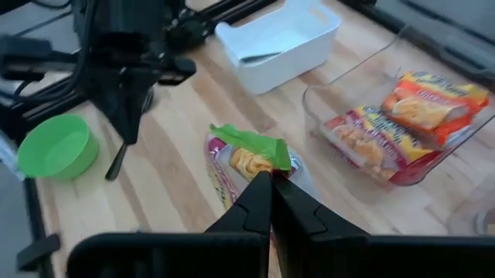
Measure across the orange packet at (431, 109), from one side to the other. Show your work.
Physical size ≈ 8.9 cm
Edges: (420, 131), (447, 80)
Size in pixels = √((447 - 420)² + (131 - 80)²) = 58 px
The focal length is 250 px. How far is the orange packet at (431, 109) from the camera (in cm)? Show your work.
Distance = focal length · physical size / size in pixels = 250 · 8.9 / 58 = 38.4 cm
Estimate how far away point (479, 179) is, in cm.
35.4
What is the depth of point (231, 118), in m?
0.457
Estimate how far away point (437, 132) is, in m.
0.366
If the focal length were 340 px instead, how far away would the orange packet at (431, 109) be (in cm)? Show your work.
Distance = focal length · physical size / size in pixels = 340 · 8.9 / 58 = 52.2 cm
